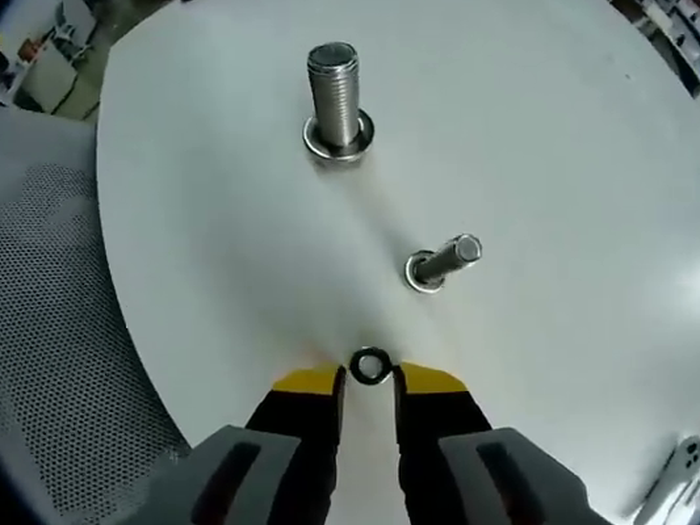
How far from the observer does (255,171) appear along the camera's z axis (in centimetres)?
14.6

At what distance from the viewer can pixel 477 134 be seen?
146 mm

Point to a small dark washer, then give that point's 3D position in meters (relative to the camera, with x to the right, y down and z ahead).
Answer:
(369, 366), at (0.009, 0.050, 0.128)

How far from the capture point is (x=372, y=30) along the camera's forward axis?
0.544 ft

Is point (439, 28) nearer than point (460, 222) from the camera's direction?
No

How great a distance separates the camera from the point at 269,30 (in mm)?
170

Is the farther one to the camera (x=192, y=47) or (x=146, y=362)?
(x=192, y=47)

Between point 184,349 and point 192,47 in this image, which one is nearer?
point 184,349

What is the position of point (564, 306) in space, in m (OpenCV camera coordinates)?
(0.126, 0.028, 0.128)

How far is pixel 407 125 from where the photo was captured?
0.148 meters

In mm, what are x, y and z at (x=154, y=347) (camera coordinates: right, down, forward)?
(-117, 53, 132)

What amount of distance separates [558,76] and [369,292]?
0.261 meters

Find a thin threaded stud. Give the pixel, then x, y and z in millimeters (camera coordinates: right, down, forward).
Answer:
(445,260), at (31, 0, 86)

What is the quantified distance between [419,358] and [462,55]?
0.713 feet

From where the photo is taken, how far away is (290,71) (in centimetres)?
15.9

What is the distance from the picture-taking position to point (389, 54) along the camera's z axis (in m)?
0.160

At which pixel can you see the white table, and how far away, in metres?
(546, 126), 0.148 metres

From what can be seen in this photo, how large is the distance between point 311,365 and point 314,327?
19 mm

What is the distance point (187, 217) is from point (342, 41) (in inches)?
6.70

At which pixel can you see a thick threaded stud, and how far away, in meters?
(334, 103), 0.099 meters

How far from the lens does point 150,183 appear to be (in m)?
0.149
